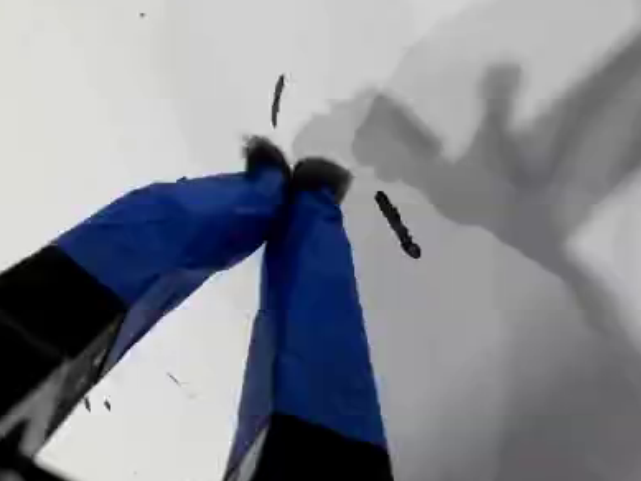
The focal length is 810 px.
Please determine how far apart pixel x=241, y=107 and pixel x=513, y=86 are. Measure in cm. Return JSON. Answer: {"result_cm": 7.1}
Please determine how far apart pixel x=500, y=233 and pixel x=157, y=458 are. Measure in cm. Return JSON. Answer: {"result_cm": 13.5}
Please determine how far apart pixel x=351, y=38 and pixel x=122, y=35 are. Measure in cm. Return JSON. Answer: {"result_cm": 7.5}
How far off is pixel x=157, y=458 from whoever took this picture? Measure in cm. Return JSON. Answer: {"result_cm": 24.9}
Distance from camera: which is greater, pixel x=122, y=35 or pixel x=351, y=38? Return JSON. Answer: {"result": "pixel x=122, y=35"}
